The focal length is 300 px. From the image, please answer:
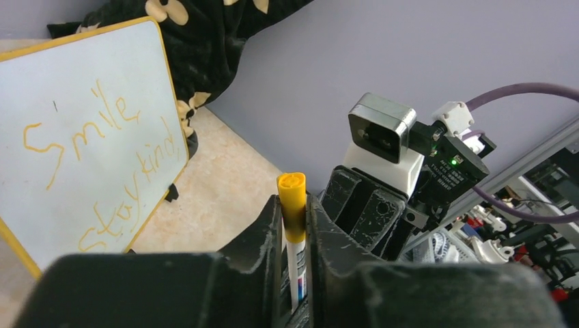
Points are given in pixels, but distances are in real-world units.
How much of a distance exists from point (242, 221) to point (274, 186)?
17.5 centimetres

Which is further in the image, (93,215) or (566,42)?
(566,42)

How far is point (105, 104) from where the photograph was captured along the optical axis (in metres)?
0.365

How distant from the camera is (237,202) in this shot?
66.3 cm

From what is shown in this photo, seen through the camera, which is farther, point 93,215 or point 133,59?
point 133,59

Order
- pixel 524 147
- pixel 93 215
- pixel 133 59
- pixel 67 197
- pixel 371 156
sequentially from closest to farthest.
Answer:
1. pixel 371 156
2. pixel 67 197
3. pixel 93 215
4. pixel 133 59
5. pixel 524 147

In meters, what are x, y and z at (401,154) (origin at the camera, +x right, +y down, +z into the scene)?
(0.075, -0.007, 0.206)

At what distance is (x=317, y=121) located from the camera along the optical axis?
0.825 metres

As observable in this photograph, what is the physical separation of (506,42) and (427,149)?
62.1cm

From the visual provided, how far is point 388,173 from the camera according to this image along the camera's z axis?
22.0 cm

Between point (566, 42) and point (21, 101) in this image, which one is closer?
point (21, 101)

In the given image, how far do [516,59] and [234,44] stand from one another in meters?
0.616

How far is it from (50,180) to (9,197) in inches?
1.60

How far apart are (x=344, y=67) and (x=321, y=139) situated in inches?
8.12

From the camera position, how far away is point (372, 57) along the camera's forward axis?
0.717 metres

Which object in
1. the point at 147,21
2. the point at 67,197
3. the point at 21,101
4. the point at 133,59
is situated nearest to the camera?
the point at 21,101

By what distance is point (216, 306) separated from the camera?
0.035m

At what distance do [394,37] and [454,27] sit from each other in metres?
0.125

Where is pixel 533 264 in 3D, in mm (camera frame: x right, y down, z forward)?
(3021, 1262, 3680)

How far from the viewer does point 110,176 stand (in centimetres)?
38.0

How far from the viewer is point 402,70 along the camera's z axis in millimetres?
711

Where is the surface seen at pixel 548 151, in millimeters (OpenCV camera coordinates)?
(598, -30, 685)

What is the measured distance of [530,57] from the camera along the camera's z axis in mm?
632
